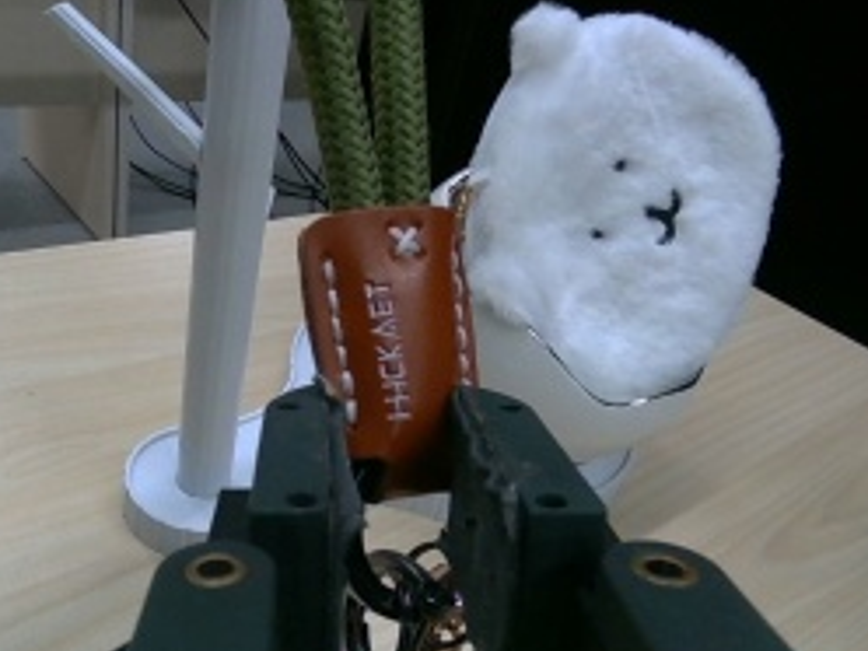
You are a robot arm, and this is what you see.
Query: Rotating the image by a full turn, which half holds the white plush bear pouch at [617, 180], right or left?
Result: right
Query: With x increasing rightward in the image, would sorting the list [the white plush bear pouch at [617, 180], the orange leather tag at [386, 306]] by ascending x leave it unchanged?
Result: no
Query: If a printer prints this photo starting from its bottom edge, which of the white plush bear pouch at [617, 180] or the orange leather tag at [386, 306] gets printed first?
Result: the orange leather tag
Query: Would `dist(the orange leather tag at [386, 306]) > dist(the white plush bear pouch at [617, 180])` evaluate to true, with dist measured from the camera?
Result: no
